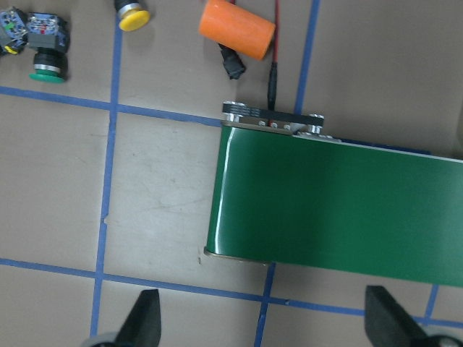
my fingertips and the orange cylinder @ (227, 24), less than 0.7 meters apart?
yes
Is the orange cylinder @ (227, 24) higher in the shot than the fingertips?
yes
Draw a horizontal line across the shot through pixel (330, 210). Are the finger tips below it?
yes
